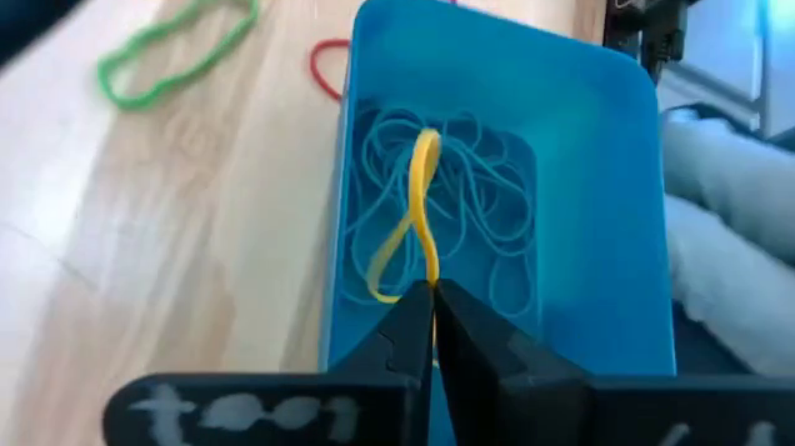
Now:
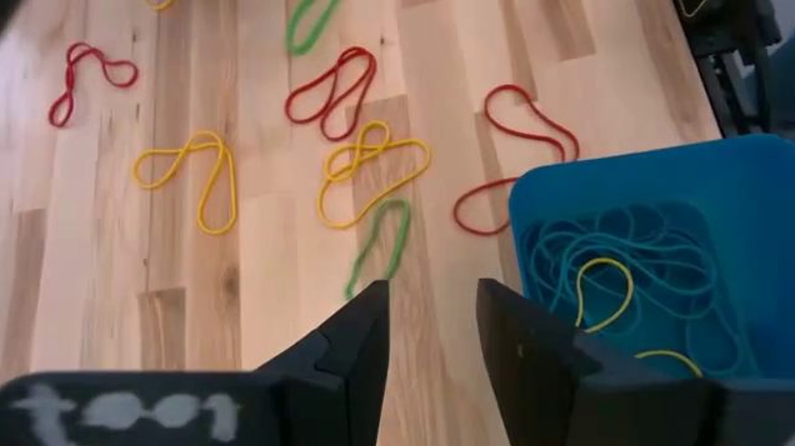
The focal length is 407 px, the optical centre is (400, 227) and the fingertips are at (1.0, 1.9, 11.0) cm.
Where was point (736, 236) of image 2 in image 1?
[567, 196]
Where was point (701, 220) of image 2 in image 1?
[533, 164]
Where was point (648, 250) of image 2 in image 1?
[486, 170]
